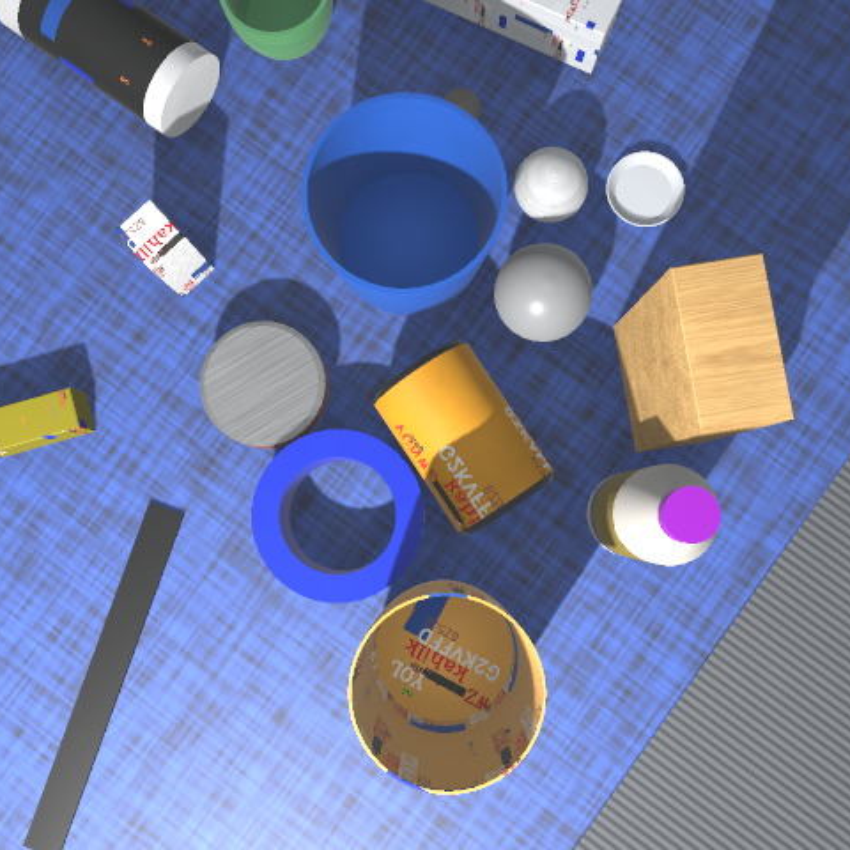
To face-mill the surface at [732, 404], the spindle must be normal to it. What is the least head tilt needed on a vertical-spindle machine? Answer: ~0 degrees
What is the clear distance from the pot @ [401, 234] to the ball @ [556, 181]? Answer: ~0.023 m
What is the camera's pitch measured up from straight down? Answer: ~5 degrees
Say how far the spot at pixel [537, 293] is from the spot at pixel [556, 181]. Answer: ~0.081 m
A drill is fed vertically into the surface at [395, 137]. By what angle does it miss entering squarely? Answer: ~85 degrees
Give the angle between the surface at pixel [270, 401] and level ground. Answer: ~0 degrees
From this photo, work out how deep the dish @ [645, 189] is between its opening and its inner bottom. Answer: ~0.006 m
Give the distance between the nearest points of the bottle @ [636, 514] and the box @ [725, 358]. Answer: ~0.014 m
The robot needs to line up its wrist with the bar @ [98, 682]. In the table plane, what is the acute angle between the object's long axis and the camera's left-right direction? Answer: ~71 degrees
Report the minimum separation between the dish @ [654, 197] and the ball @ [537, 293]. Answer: ~0.052 m
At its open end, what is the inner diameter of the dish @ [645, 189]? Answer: ~0.052 m
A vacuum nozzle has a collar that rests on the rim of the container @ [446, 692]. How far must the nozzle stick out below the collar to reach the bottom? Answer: ~0.160 m
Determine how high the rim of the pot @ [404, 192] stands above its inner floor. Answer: ~0.108 m
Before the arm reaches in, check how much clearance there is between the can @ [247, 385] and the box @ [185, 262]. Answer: ~0.048 m
